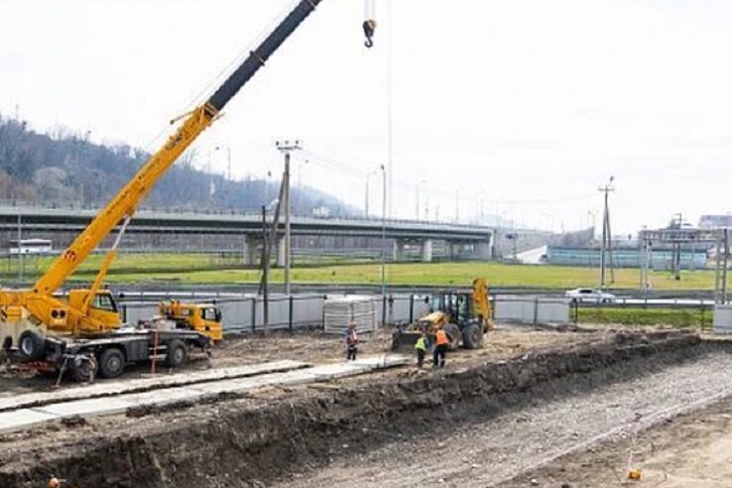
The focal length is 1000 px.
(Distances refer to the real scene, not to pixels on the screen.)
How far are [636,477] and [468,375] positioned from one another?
10.0 meters

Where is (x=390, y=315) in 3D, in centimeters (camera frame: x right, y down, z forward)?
(104, 313, 4321)

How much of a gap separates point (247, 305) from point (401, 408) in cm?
1515

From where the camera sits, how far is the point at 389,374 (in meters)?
28.4

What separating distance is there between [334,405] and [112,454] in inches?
266

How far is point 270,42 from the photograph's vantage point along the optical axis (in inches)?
1091

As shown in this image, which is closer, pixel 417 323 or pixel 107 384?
pixel 107 384

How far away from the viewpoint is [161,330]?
29.0m

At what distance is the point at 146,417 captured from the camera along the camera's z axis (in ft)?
70.7

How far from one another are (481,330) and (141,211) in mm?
48393

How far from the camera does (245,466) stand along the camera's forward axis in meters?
19.8

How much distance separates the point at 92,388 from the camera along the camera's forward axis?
2499cm

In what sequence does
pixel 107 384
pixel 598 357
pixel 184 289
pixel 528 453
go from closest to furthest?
pixel 528 453
pixel 107 384
pixel 598 357
pixel 184 289

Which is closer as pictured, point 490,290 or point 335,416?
point 335,416

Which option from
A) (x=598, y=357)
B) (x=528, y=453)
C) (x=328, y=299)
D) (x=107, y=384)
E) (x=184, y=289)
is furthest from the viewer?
(x=184, y=289)

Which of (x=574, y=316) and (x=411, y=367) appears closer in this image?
(x=411, y=367)

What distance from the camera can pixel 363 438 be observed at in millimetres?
22664

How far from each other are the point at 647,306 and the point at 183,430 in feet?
123

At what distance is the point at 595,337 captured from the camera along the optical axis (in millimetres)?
38299

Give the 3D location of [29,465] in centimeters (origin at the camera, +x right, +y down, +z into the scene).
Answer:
(-575, 378, 1658)

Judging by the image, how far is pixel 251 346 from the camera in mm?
35061

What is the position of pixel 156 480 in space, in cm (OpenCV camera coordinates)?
(-387, 436, 1802)

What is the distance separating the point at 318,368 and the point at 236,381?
3624 mm
